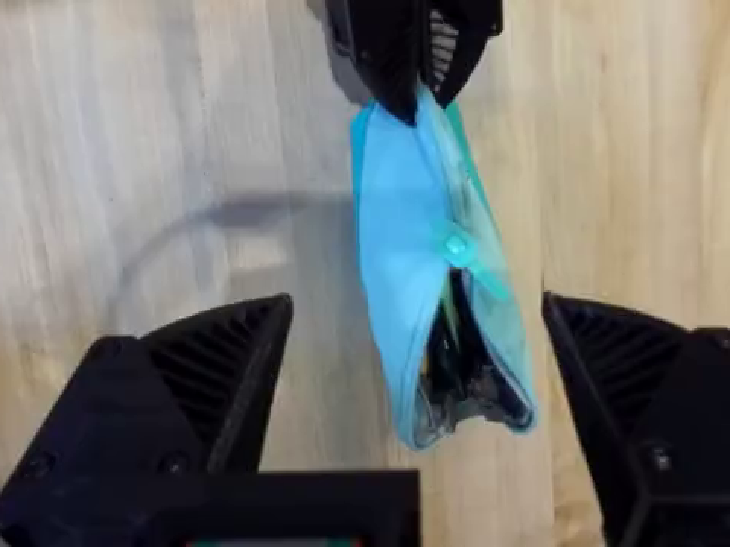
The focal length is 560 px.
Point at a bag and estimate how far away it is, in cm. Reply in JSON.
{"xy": [481, 373], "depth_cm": 36.5}
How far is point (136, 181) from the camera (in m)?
0.363
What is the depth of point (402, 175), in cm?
33.2
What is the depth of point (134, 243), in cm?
36.8
